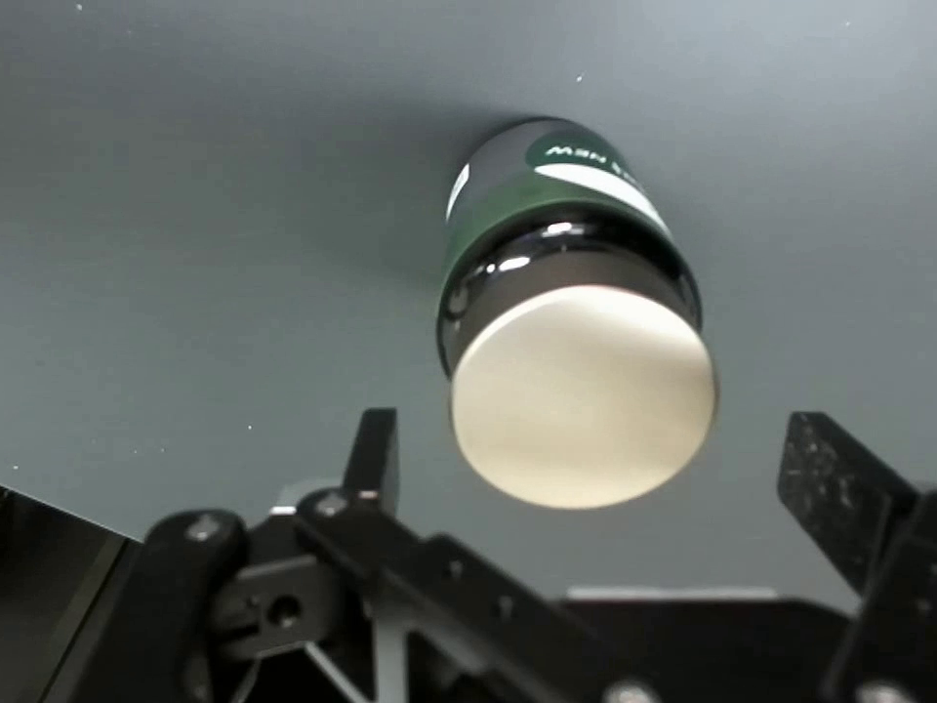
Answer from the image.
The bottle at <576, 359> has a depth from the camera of 14 cm.
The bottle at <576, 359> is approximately 6 cm in width.
